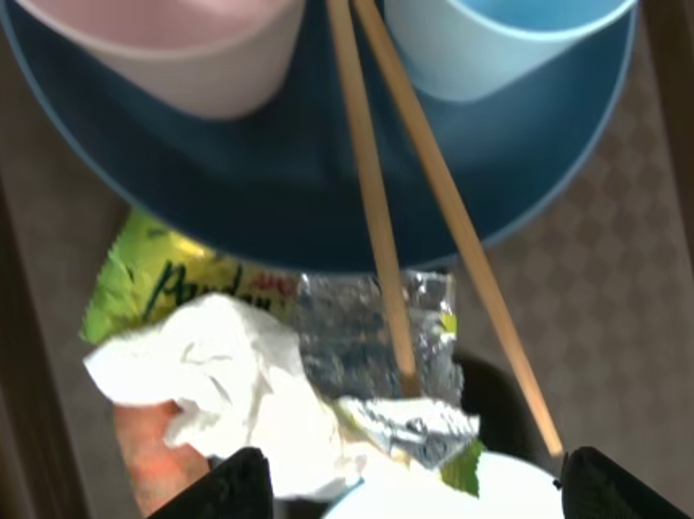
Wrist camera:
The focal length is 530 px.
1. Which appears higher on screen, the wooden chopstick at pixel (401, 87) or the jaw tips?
the wooden chopstick at pixel (401, 87)
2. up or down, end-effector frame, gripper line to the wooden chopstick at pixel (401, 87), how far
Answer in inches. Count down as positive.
-2.2
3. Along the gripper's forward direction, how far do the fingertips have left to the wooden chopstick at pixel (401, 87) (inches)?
4.6
